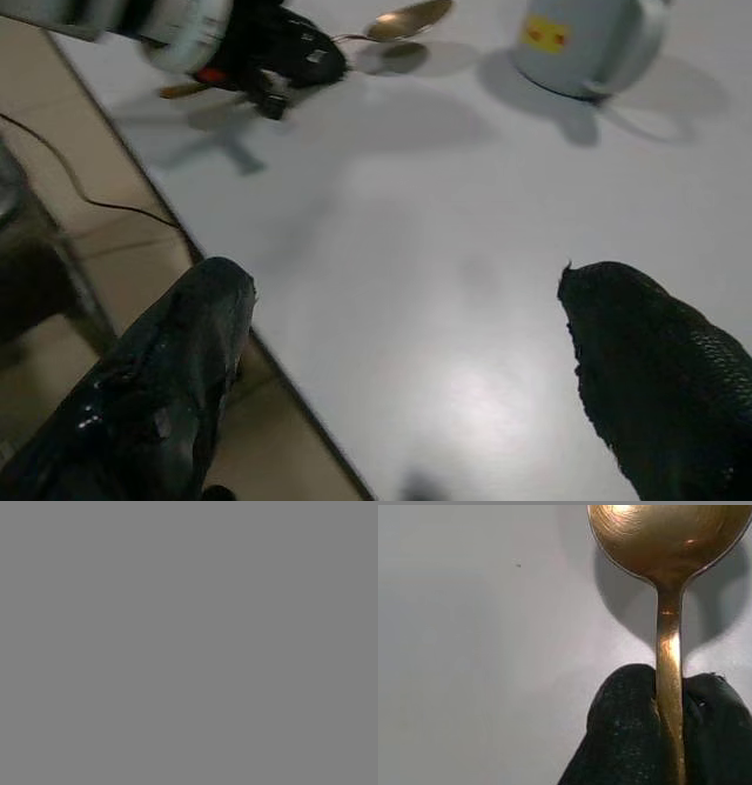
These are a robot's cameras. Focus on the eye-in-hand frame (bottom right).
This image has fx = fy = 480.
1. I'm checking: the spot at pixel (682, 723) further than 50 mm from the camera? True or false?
true
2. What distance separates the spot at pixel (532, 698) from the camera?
122 mm
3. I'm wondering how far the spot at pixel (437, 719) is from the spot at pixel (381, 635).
30 mm
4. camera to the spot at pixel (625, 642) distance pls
102 mm
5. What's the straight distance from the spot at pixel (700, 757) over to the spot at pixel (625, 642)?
39 mm
